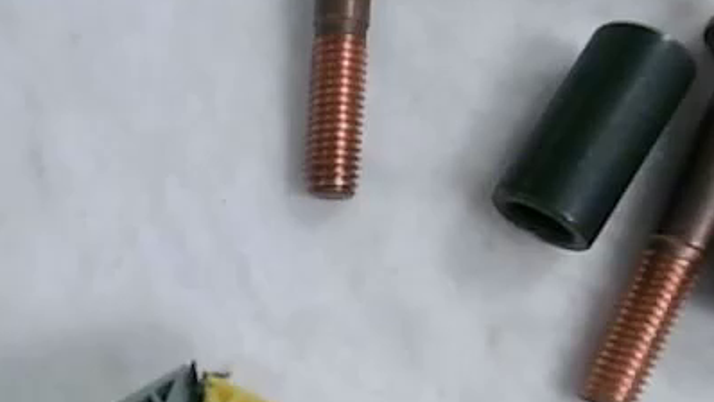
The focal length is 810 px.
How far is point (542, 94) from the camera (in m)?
0.15
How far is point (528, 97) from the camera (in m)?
0.15
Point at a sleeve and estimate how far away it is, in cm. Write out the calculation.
Position in the image: (594, 135)
Edges: (549, 104), (643, 163)
Span in the image = √((643 − 549)² + (163 − 104)²) = 111 px
Actual span ≈ 1.8 cm
Distance = focal length × actual span ÷ span in the image = 810 × 1.8 ÷ 111 = 13.1 cm
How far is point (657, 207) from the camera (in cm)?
14.2
